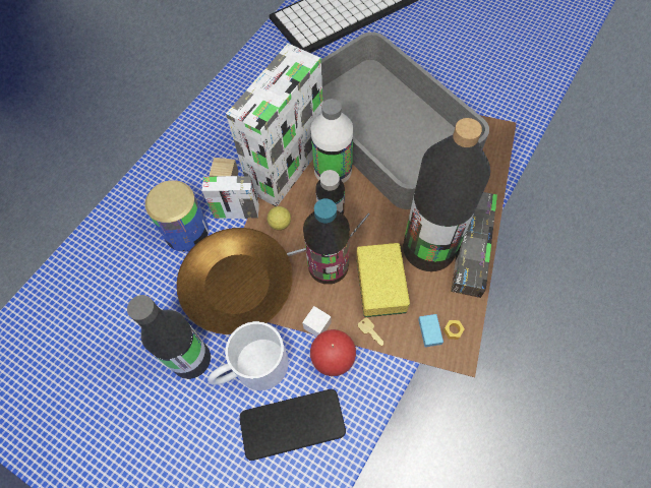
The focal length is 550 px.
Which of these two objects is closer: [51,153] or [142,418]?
[142,418]

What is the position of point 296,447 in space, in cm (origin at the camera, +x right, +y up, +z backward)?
(-4.0, -28.4, -76.0)

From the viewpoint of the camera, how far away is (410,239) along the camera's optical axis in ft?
2.734

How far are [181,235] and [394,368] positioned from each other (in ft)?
1.263

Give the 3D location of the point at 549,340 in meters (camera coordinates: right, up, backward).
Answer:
(0.596, -0.255, -1.434)

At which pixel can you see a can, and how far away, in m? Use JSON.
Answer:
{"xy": [176, 215], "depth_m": 0.814}

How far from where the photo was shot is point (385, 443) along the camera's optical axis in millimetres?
1332

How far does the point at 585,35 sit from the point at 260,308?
86.2 cm

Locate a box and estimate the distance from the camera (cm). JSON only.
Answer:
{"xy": [278, 122], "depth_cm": 78.8}

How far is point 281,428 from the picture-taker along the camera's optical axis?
0.772m

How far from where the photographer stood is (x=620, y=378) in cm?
138.4

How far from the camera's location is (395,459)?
1.316 meters

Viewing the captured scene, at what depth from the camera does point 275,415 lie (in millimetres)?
780

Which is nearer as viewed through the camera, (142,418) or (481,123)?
(142,418)

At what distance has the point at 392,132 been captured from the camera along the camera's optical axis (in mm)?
1001

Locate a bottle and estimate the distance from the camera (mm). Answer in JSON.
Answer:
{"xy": [446, 197], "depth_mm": 678}

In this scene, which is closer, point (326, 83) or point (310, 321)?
point (310, 321)

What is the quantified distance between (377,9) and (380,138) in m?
0.320

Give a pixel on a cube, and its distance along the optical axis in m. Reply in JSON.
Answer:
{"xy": [316, 321], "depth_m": 0.816}

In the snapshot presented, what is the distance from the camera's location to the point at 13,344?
0.847 metres

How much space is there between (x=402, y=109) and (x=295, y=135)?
26.3 centimetres
